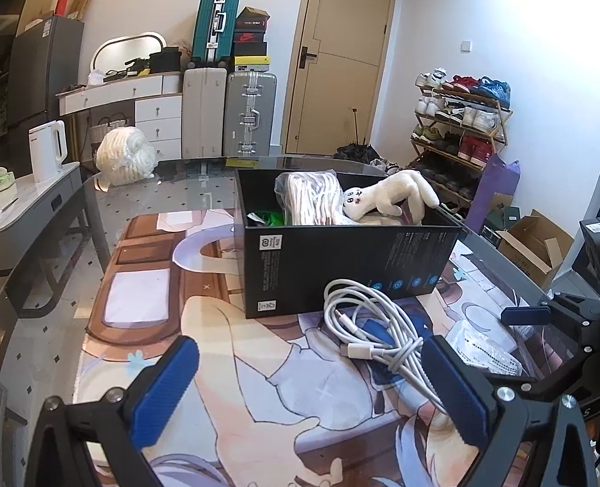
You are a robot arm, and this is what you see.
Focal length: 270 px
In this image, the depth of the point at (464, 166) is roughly 152 cm.
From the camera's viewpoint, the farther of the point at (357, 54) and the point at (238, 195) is the point at (357, 54).
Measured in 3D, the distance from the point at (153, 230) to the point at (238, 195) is 15 cm.
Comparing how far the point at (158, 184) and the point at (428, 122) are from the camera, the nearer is the point at (158, 184).
